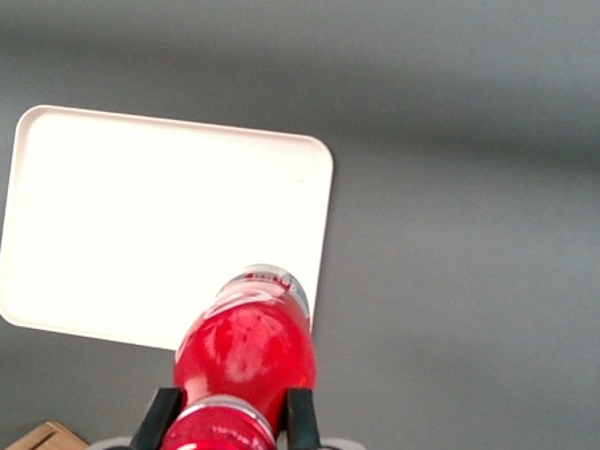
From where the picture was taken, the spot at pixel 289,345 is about 17.0 cm away.
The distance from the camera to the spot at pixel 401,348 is 60.2 cm.
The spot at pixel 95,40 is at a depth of 60.1 cm.
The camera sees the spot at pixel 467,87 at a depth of 61.3 cm.
